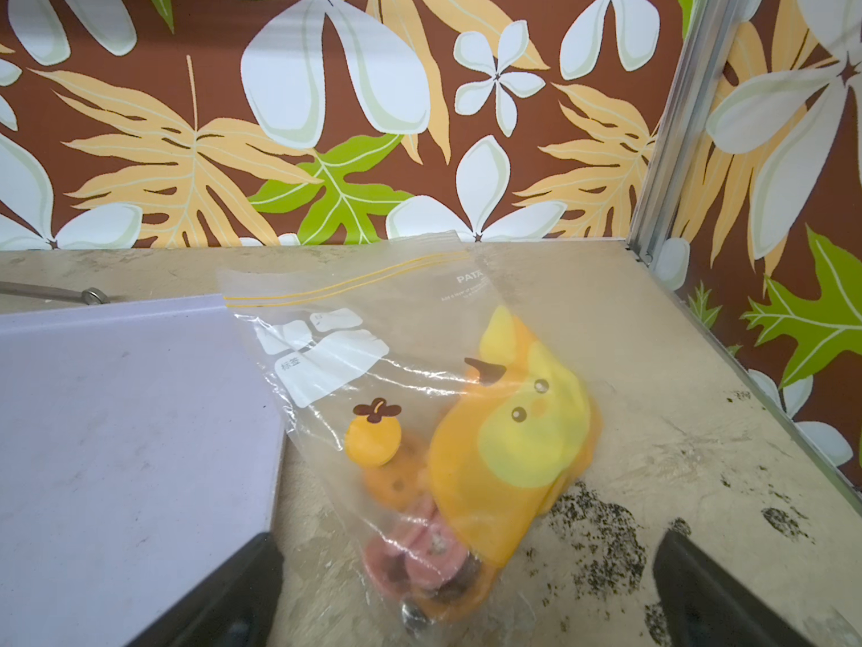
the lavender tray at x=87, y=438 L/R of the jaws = left
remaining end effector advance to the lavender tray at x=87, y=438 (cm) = 12
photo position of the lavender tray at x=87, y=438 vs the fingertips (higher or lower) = higher
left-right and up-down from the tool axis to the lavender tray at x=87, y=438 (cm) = left by 23; down by 7
